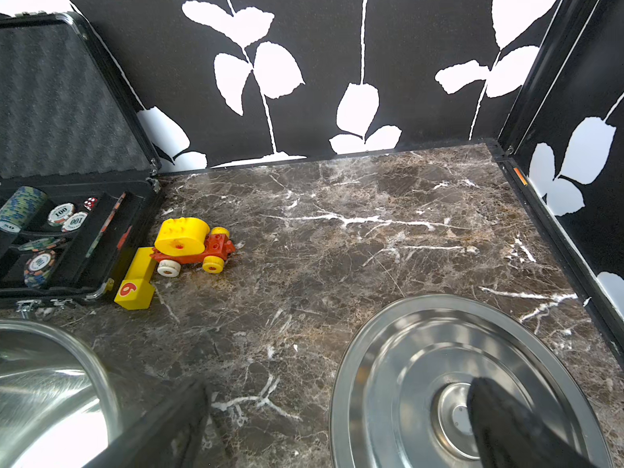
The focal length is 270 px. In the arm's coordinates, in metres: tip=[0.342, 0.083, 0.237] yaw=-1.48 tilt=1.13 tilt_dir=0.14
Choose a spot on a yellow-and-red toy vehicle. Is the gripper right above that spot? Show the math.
Yellow-and-red toy vehicle: at (188, 243)
Spot straight below the gripper: (355, 434)
Gap right in the picture ≈ -0.213 m
Gap up in the picture ≈ 0.190 m
Picture right, in the arm's axes = (cos(yaw), sin(yaw)) = (cos(-1.48), sin(-1.48)) = (0.091, -0.996)
Picture up, in the arm's axes = (-sin(yaw), cos(yaw)) = (0.996, 0.091)
Move = gap right × picture right + gap up × picture up = -0.213 × (0.091, -0.996) + 0.190 × (0.996, 0.091) = (0.170, 0.229) m
New position = tip + move = (0.342, 0.083) + (0.170, 0.229) = (0.512, 0.312) m
Length of the move = √(0.170² + 0.229²) = 0.285 m
Lined up (within 0.02 m)? 0.285 ≥ 0.02, so no
